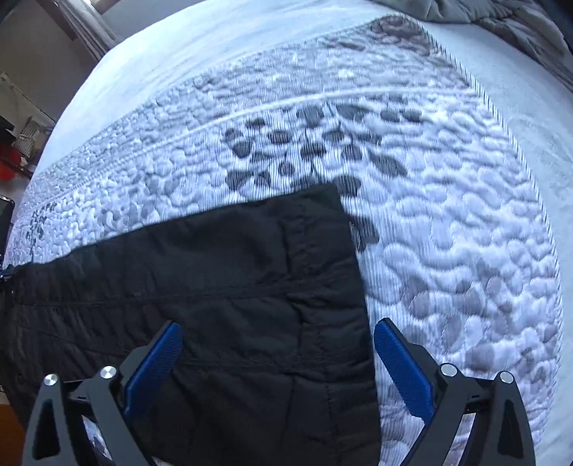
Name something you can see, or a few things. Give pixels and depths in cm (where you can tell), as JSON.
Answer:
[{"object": "pants", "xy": [248, 298], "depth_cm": 14.2}, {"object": "grey blanket", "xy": [492, 14]}]

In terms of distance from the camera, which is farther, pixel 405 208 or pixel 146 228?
pixel 146 228

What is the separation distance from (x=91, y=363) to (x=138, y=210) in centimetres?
16.4

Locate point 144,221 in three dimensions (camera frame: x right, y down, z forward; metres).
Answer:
(-0.135, -0.013, 0.199)

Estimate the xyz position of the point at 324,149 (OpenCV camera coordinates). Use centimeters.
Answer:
(2.9, -6.3, 17.2)

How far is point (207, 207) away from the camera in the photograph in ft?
0.598

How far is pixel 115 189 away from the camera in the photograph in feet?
0.790

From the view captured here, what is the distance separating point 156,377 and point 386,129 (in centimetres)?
21.3

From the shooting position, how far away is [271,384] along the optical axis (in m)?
0.117

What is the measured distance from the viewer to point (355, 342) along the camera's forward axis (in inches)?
4.56

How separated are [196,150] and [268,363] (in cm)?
20.0

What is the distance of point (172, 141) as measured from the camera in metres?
0.240

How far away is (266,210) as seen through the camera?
0.165 metres

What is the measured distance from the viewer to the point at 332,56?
0.731 ft

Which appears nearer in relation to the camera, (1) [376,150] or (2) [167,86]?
(1) [376,150]

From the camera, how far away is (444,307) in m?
0.108

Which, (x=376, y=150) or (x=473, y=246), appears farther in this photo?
(x=376, y=150)

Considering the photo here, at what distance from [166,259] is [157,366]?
107mm
